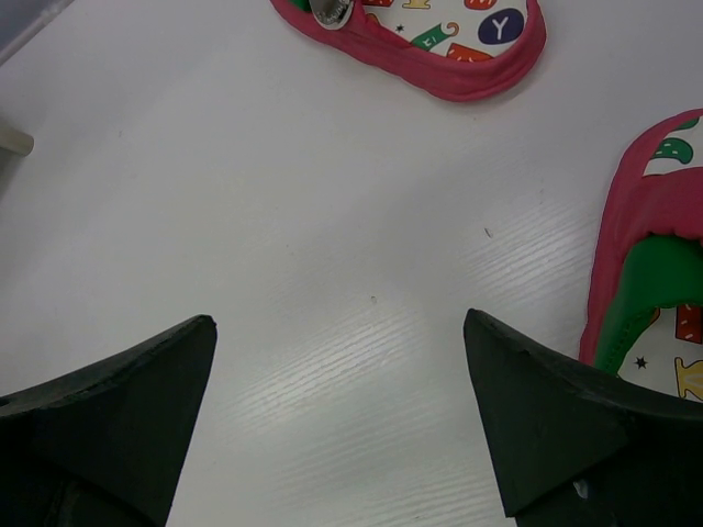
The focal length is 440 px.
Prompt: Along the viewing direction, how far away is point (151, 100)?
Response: 41.7cm

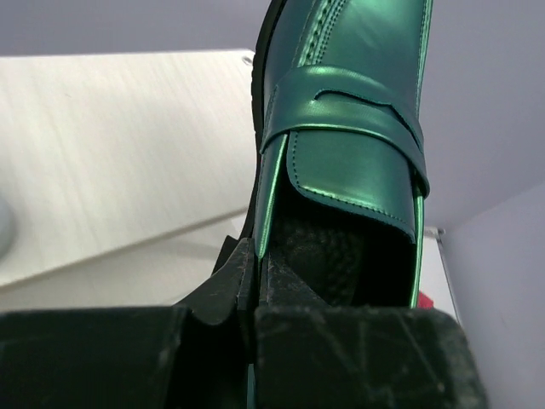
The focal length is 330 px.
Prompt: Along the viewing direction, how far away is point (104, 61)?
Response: 31.4cm

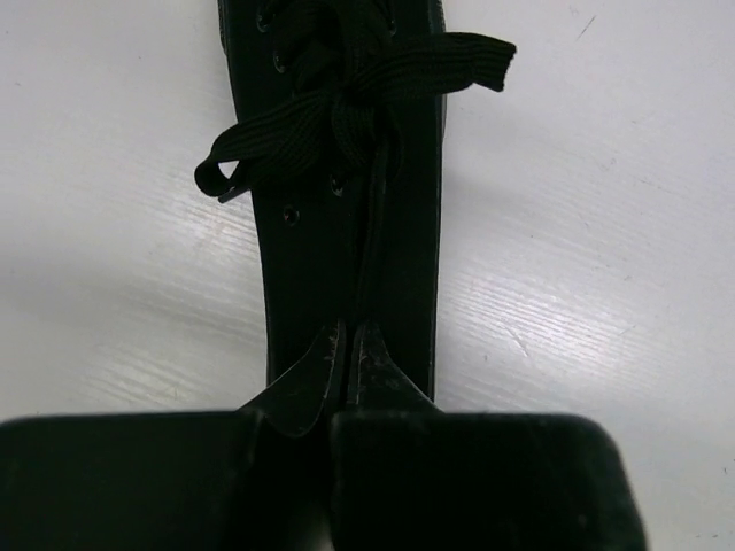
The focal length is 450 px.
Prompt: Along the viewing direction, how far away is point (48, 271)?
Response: 18.8cm

